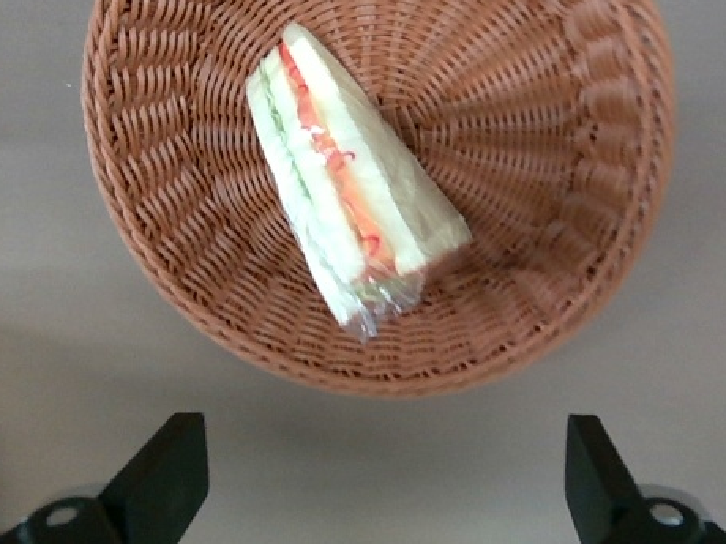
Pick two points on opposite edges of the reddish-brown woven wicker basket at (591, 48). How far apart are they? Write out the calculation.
Physical span ≈ 28.9 cm
Edges: (84, 119), (673, 119)
Span in pixels = 673 - 84 = 589 px
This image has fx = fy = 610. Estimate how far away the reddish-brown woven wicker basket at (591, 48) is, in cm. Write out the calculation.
Depth = focal length × physical span / span in pixels = 610 × 28.9 / 589 = 29.9 cm
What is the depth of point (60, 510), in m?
0.10
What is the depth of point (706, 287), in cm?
38.2
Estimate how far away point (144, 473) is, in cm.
11.8
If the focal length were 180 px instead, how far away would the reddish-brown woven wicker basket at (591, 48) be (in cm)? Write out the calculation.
Depth = focal length × physical span / span in pixels = 180 × 28.9 / 589 = 8.8 cm
